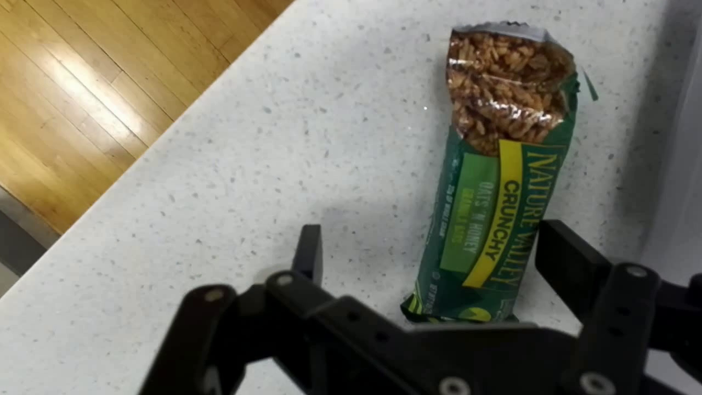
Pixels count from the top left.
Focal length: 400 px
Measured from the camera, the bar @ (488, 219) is 0.16 m away.
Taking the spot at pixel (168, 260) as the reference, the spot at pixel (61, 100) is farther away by 0.90 m.
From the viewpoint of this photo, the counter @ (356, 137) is 0.17 m away.
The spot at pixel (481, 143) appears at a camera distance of 0.15 m.
